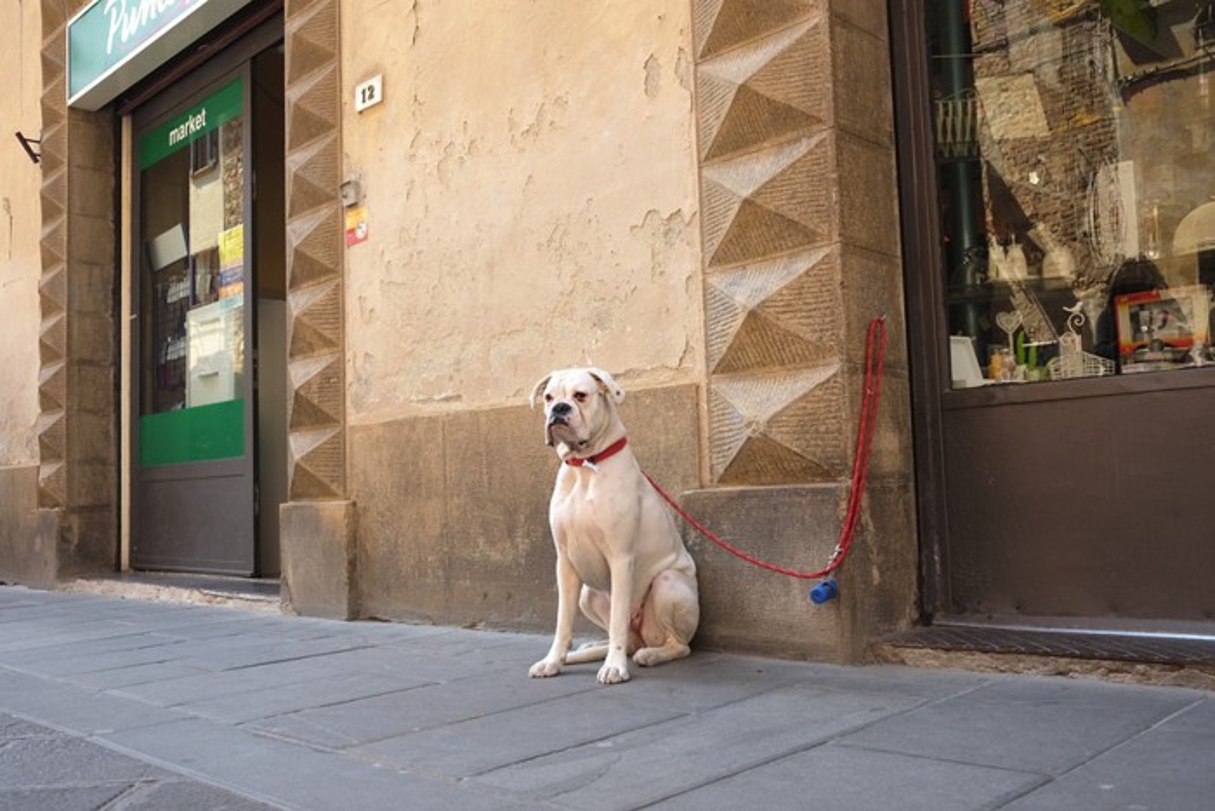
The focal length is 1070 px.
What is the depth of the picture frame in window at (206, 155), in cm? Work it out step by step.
Opposite edges: (215, 128), (191, 176)
Real size ≈ 45.6 cm
Size in pixels = sqrt((215 - 191)^2 + (176 - 128)^2) = 54 px
Distance from the camera = focal length * real size / size in pixels = 1070 * 45.6 / 54 = 903.6 cm
